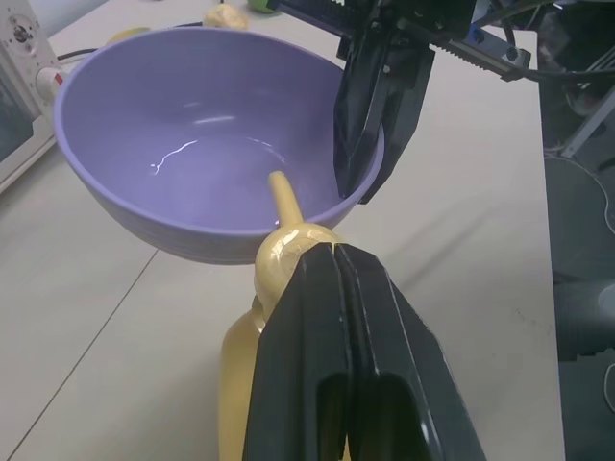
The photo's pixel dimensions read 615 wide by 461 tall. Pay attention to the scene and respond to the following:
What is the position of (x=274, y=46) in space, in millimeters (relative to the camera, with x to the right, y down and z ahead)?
(-17, -97, 199)

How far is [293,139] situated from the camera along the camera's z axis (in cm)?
21.3

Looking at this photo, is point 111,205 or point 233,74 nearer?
point 111,205

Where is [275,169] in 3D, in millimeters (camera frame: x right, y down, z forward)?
(-17, -34, 208)

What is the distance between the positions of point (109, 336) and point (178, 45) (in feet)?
0.80

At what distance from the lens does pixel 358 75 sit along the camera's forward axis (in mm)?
163

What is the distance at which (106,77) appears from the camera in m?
0.16

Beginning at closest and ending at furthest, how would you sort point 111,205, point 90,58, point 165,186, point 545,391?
point 111,205
point 90,58
point 165,186
point 545,391

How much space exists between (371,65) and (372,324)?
0.13m

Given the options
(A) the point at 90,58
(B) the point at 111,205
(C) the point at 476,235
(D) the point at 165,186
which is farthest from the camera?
(C) the point at 476,235

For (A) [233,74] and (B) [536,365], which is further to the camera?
(B) [536,365]

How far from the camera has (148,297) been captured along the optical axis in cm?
33.7

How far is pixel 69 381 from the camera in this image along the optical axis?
11.63 inches

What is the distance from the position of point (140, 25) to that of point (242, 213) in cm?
56.1

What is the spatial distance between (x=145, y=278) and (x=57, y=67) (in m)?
0.24

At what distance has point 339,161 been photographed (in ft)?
0.54

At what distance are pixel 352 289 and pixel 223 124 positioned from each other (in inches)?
6.68

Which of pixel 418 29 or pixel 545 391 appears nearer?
pixel 418 29

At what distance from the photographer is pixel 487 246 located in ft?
1.26

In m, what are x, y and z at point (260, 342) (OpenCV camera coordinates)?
(-0.008, 0.019, 0.066)

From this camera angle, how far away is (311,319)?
64 millimetres

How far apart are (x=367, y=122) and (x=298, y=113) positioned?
65 mm

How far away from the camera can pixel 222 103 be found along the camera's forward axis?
0.21 metres
